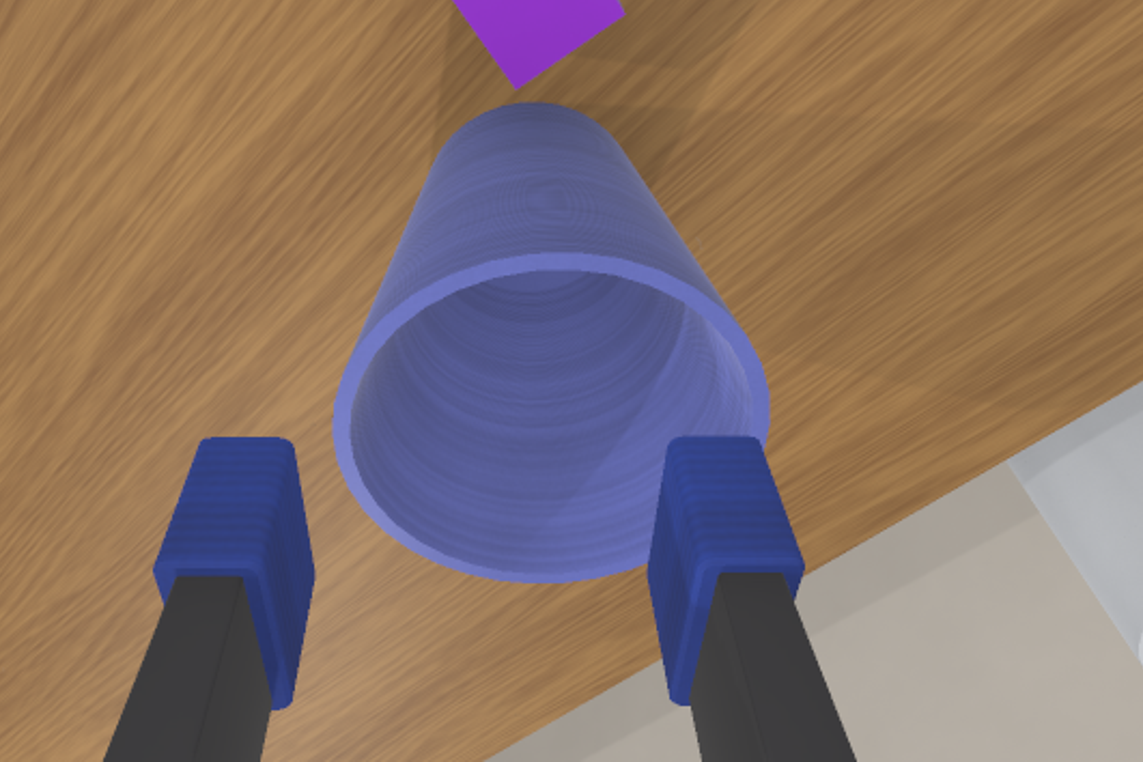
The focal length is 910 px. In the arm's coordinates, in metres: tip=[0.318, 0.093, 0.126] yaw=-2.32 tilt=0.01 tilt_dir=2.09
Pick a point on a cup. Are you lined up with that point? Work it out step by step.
Cup: at (537, 364)
Spot straight below the gripper: (482, 238)
Offset right in the image ≈ 0.013 m
Offset up in the image ≈ -0.058 m
Image right, in the arm's axes = (cos(yaw), sin(yaw)) = (cos(-2.32), sin(-2.32)) = (-0.681, -0.732)
Image up, in the arm's axes = (-sin(yaw), cos(yaw)) = (0.732, -0.681)
Move = offset right × image right + offset up × image up = 0.013 × (-0.681, -0.732) + (-0.058) × (0.732, -0.681) = (-0.051, 0.030) m
Target = tip + move = (0.318, 0.093) + (-0.051, 0.030) = (0.267, 0.123) m
Length of the move = √((-0.051)² + 0.030²) = 0.059 m
Lined up (within 0.02 m)? 0.059 ≥ 0.02, so no
